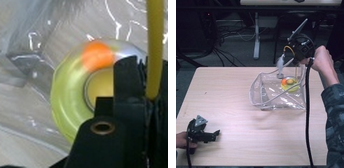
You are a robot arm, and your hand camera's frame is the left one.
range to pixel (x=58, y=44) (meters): 0.382
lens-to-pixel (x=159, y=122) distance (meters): 0.082
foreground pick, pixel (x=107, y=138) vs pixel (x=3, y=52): pixel (x=107, y=138)
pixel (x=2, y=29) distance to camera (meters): 0.383
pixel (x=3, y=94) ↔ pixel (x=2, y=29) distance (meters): 0.082
